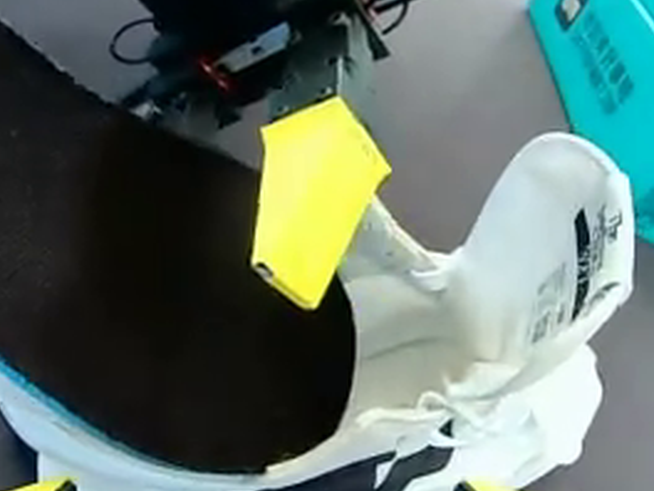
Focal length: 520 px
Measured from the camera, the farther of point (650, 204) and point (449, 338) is point (650, 204).
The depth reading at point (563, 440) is 0.21 metres.
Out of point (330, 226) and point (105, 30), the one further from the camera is point (105, 30).
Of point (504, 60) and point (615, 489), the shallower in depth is point (615, 489).
